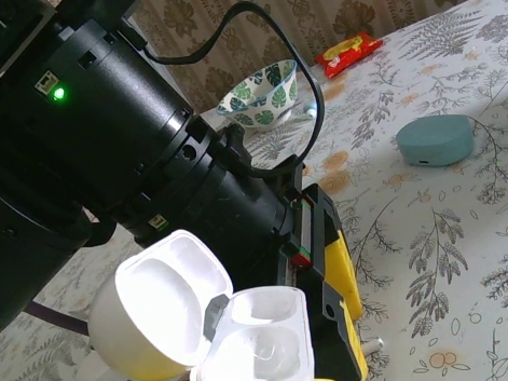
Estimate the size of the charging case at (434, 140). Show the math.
Actual size ≈ 5.7 cm
Opposite edges: (397, 140), (472, 140)
Size in pixels = 472 − 397 = 75 px
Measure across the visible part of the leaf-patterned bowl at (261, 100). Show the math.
Actual size ≈ 9.4 cm
Opposite edges: (232, 119), (296, 81)
Size in pixels = √((296 − 232)² + (119 − 81)²) = 74 px
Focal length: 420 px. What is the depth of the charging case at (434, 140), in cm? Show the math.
Distance from the camera = focal length × actual size / size in pixels = 420 × 5.7 / 75 = 31.9 cm
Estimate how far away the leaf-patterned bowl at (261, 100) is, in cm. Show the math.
Distance from the camera = focal length × actual size / size in pixels = 420 × 9.4 / 74 = 53.4 cm
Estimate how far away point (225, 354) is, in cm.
7.7
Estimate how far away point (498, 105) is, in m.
0.352
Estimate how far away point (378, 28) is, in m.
0.656
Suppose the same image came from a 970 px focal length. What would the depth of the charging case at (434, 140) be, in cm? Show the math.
Distance from the camera = focal length × actual size / size in pixels = 970 × 5.7 / 75 = 73.7 cm
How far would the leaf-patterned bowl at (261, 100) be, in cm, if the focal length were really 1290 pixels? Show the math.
Distance from the camera = focal length × actual size / size in pixels = 1290 × 9.4 / 74 = 163.9 cm
